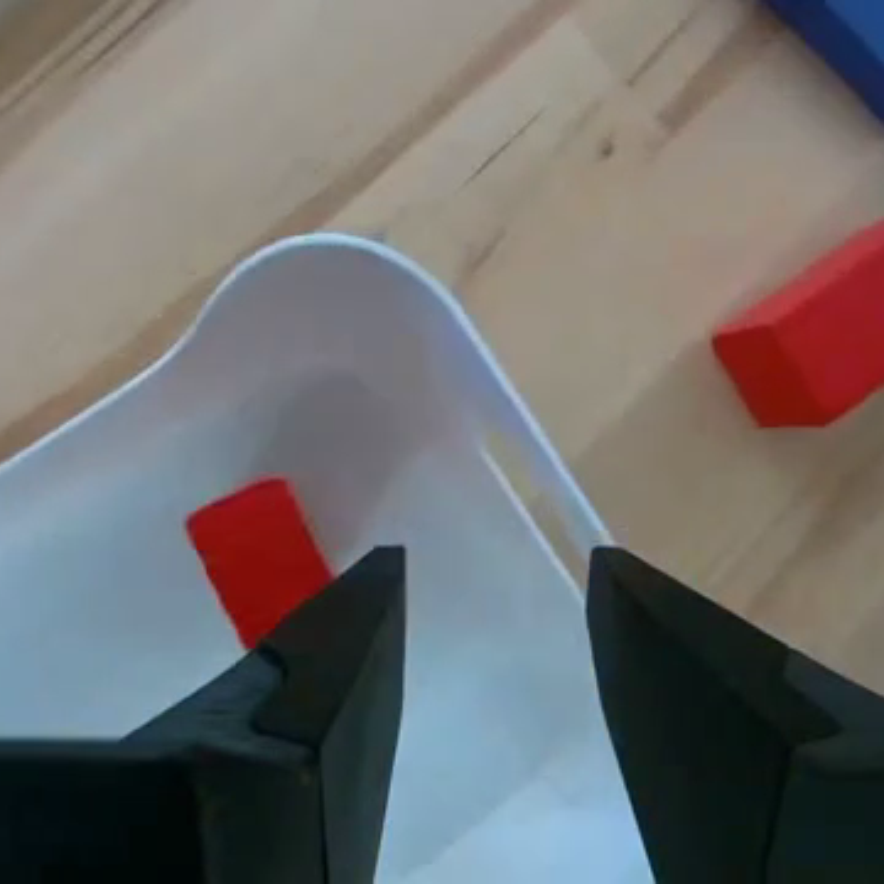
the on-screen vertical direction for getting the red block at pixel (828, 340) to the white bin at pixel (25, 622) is down
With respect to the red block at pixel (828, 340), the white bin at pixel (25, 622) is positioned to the left in the frame.
